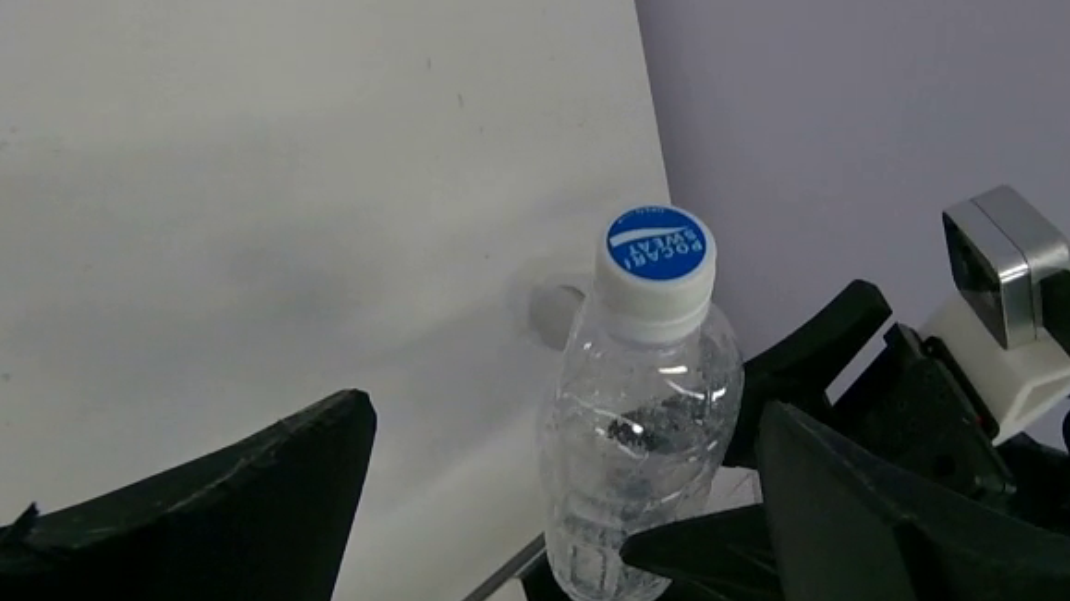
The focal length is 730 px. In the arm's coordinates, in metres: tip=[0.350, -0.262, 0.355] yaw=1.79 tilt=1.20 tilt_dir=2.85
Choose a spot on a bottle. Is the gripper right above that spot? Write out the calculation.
Bottle: pixel (638, 422)
Where the gripper would land: (54, 384)
Gap right in the image ≈ 0.069 m
Gap up in the image ≈ -0.007 m
Image right, in the arm's axes = (cos(yaw), sin(yaw)) = (cos(1.79), sin(1.79)) = (-0.217, 0.976)
Image up, in the arm's axes = (-sin(yaw), cos(yaw)) = (-0.976, -0.217)
Move = gap right · image right + gap up · image up = 0.069 · (-0.217, 0.976) + (-0.007) · (-0.976, -0.217) = (-0.008, 0.069) m
Goal = tip + move = (0.350, -0.262) + (-0.008, 0.069) = (0.342, -0.193) m
Distance to move = √((-0.008)² + 0.069²) = 0.069 m
Lined up (within 0.02 m)? 0.069 ≥ 0.02, so no
